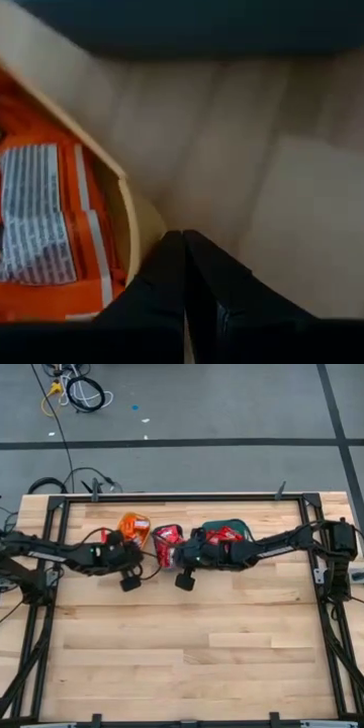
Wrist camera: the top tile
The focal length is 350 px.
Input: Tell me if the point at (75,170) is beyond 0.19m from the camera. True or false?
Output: False
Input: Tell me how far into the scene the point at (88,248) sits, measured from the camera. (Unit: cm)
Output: 12.0cm
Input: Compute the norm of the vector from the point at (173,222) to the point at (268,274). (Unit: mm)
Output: 39mm
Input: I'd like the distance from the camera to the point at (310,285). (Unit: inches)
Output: 4.8in
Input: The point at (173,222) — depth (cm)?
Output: 13.7cm
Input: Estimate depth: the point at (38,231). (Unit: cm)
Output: 11.6cm
